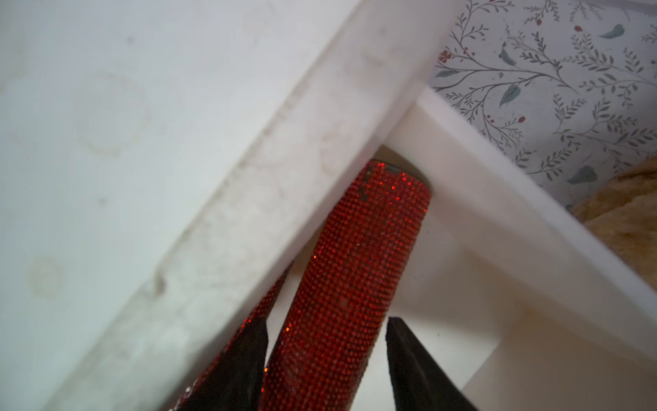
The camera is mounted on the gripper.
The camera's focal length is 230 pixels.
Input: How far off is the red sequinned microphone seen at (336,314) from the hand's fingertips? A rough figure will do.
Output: about 2 cm
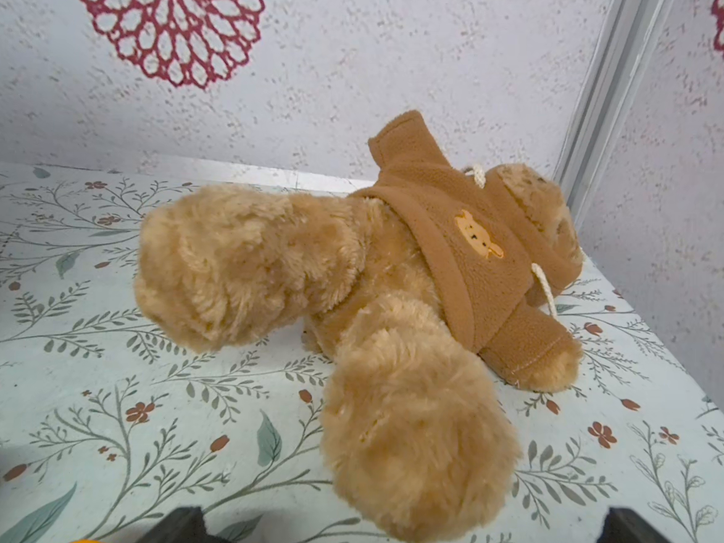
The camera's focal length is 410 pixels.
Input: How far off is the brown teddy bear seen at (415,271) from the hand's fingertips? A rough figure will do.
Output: about 15 cm
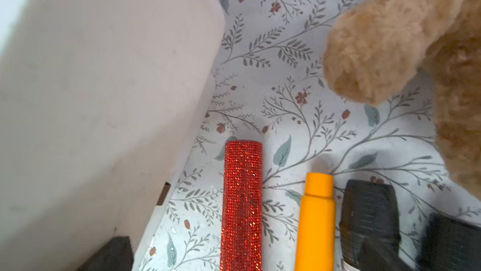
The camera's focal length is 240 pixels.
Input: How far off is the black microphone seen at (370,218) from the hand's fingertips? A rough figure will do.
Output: about 13 cm
